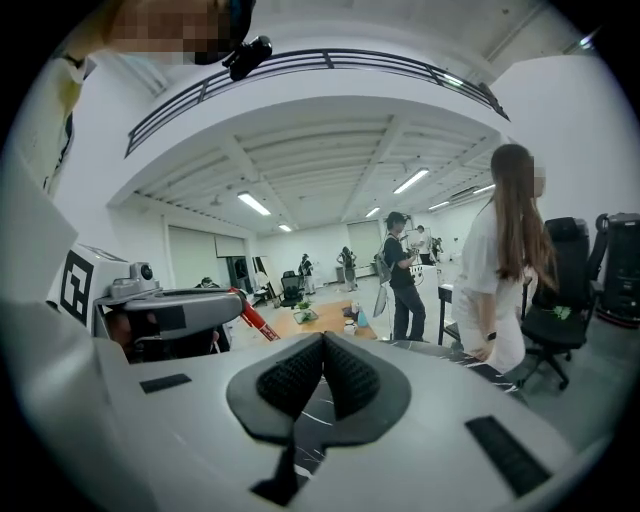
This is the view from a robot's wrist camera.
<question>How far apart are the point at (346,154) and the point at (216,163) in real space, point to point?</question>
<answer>approx. 190.3 centimetres</answer>
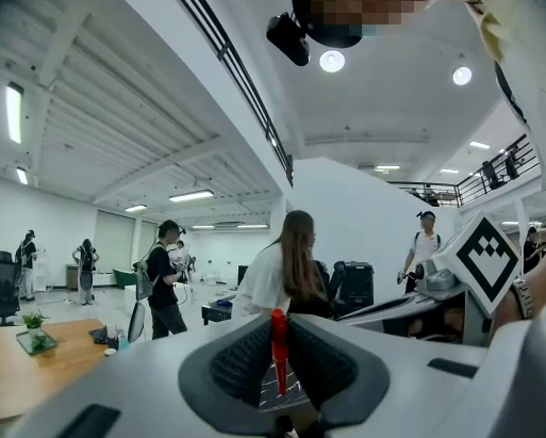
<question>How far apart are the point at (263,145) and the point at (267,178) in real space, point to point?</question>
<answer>approx. 53.3 centimetres</answer>
